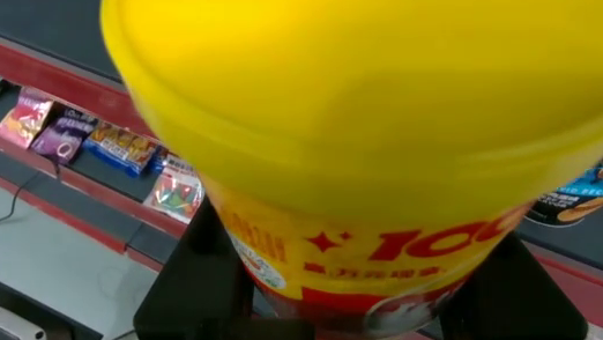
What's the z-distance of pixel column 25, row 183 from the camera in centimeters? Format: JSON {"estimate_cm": 124.7}
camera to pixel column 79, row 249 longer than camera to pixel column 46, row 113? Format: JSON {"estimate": true}
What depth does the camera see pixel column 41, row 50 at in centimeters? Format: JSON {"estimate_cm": 38.8}
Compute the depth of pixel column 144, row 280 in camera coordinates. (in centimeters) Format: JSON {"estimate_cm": 115.5}
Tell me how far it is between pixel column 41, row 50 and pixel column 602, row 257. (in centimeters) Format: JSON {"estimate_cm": 52.1}
